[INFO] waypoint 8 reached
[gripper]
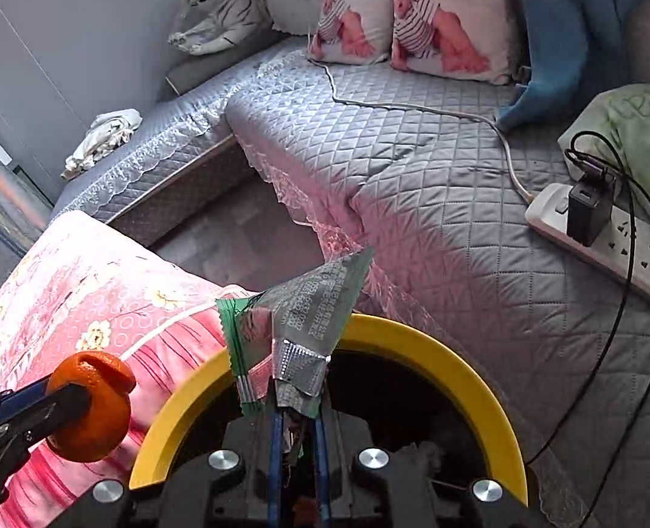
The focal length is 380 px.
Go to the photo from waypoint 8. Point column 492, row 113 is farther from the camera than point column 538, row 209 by 9 inches.
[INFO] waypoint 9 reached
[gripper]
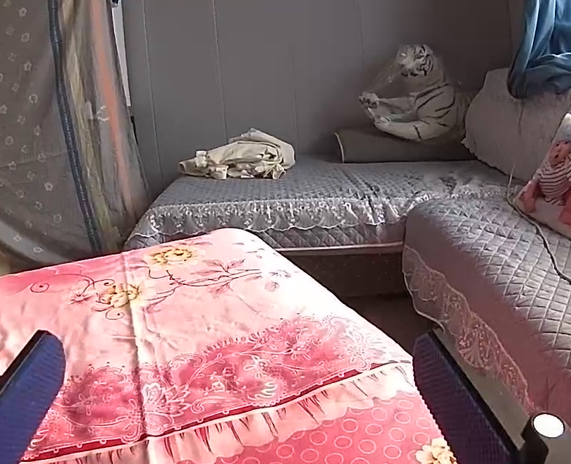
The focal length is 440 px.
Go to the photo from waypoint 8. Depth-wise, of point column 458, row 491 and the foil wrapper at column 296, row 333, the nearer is point column 458, row 491.
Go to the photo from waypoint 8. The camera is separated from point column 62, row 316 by 14 inches.
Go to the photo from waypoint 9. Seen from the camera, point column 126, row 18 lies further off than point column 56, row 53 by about 17 inches.
